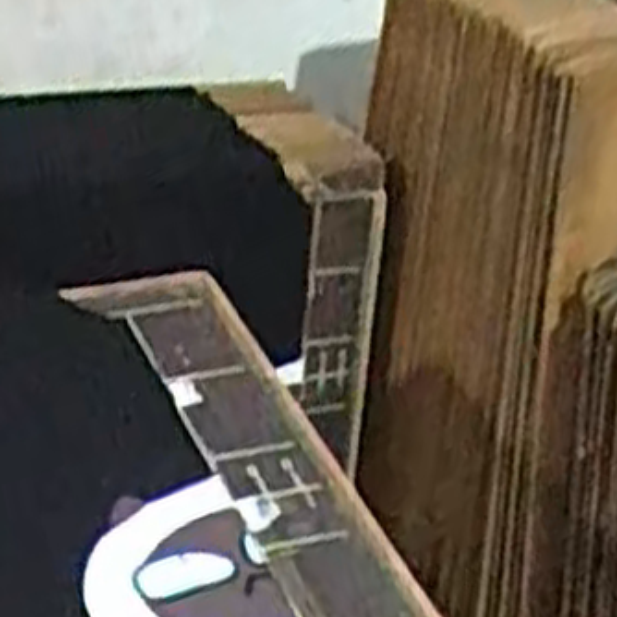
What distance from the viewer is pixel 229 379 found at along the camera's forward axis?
1.165 meters

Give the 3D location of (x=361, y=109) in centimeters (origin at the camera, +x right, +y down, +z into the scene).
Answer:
(7.3, -28.2, 201.5)

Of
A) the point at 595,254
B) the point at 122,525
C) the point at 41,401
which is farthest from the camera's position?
the point at 595,254

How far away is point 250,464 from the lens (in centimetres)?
107.8

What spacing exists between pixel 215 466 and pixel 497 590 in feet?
2.847

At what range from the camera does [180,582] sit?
0.967 meters

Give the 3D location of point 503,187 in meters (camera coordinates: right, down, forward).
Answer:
(0.235, -0.147, 1.749)

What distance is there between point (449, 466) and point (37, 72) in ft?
2.605

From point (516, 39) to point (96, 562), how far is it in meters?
0.946

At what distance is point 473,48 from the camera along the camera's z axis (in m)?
1.727

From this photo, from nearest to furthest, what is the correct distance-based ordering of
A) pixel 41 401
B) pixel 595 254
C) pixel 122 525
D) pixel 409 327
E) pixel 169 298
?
pixel 122 525 < pixel 41 401 < pixel 169 298 < pixel 595 254 < pixel 409 327

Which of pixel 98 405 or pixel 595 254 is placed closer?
pixel 98 405

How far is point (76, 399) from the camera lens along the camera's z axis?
1.121 meters

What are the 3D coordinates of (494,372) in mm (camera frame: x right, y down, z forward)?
(229, 79, 1789)

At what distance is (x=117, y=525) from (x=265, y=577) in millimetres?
112

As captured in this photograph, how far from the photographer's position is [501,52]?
5.575 feet

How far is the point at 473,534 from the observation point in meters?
1.891

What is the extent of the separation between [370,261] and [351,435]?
26.6cm

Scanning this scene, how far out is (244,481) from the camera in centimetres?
107.1

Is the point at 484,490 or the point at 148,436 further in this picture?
the point at 484,490

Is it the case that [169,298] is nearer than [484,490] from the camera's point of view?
Yes

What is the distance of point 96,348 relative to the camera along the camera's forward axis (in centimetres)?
116.8

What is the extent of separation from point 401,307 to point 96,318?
73.5 cm
